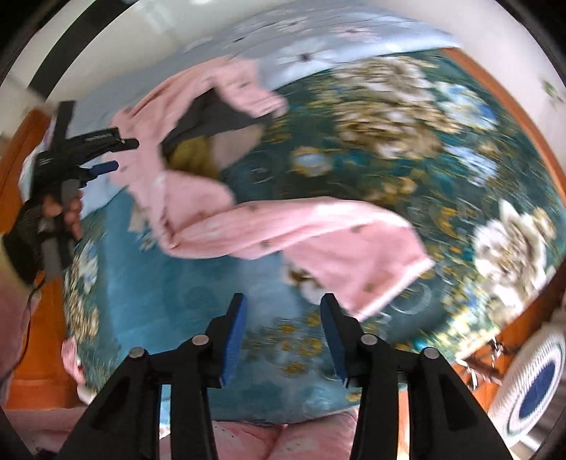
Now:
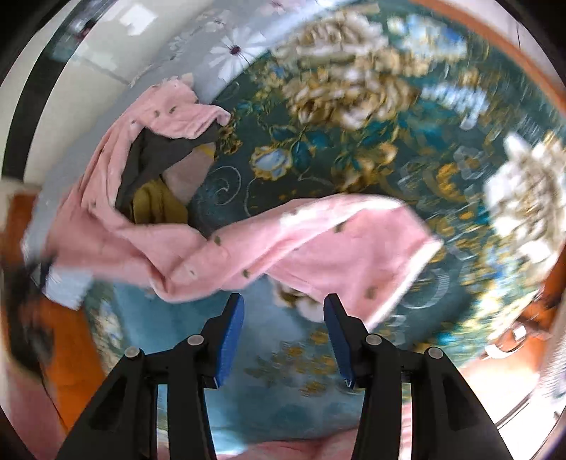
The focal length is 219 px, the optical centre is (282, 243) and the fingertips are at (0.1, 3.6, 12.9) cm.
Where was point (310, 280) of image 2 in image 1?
[320, 265]
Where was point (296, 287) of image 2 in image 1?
[306, 269]
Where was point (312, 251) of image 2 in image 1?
[330, 242]
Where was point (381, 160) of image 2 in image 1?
[398, 188]
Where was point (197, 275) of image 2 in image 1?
[218, 234]
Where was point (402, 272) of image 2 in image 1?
[398, 276]
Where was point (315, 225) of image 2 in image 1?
[339, 220]
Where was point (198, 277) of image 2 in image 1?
[217, 237]
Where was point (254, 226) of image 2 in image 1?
[291, 205]
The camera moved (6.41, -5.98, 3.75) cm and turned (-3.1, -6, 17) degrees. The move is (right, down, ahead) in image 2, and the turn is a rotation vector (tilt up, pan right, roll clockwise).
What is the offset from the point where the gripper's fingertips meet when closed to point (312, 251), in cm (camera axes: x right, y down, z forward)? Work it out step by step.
Same point in image 1: (330, 242)
Lens distortion: small
With the camera's turn undone = (330, 242) rotated by (3.1, 6, -17) degrees = (350, 212)
Disparity in y = 212 - 251 = -39 px
Pixels from centre = 212 - 243 = -31 px
Depth = (focal length * move down - pixels from centre * move ahead) / disparity = (219 * (-5.98) - (-31) * 3.75) / (-39) = (-1309.62 - (-116.25)) / (-39) = -1193.37 / (-39) = 30.6 cm
Right of the camera = (x - centre x) * depth / focal length = (312 - 282) * 30.6 / 219 = 4.2 cm
Down from the camera = (y - centre y) * depth / focal length = (251 - 243) * 30.6 / 219 = 1.1 cm
From the fingertips = (right, down, depth) - fingertips = (4.2, 1.1, 30.6) - (0.1, 3.6, 12.9) = (4.1, -2.5, 17.7) cm
Between the fingers? no
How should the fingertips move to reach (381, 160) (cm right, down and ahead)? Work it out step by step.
Same point in image 1: (398, 188)
Lens distortion: too large to triangulate
Depth by eye: about 28.3 cm
Right of the camera: about 14.5 cm
Down from the camera: about -12.1 cm
From the fingertips = (right, down, depth) - fingertips = (14.5, -12.1, 28.3) - (0.1, 3.6, 12.9) = (14.4, -15.7, 15.4) cm
Between the fingers? no
